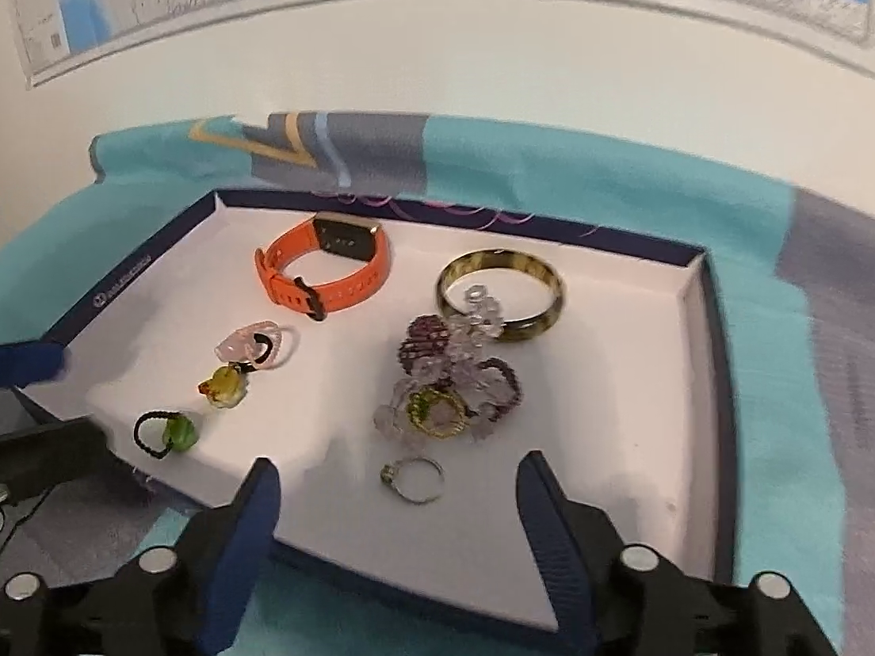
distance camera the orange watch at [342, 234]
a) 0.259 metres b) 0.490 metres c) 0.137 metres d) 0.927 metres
a
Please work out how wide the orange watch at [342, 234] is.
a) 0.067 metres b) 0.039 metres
a
